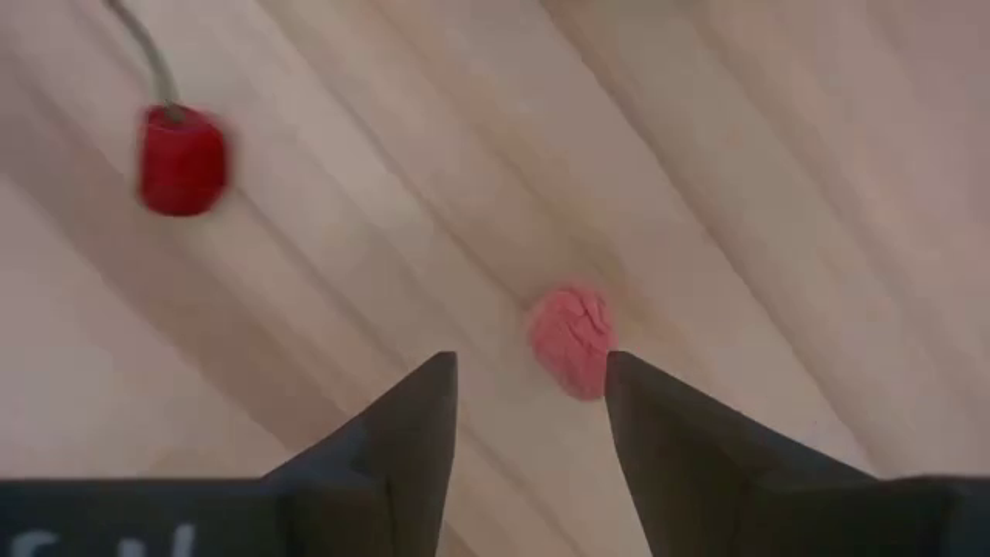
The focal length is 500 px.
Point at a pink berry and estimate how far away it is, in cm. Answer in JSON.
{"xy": [573, 341], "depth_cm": 14.2}
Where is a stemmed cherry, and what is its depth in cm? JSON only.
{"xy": [183, 158], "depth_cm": 13.0}
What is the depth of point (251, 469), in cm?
16.1
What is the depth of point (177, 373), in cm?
15.5
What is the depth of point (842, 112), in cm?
13.0
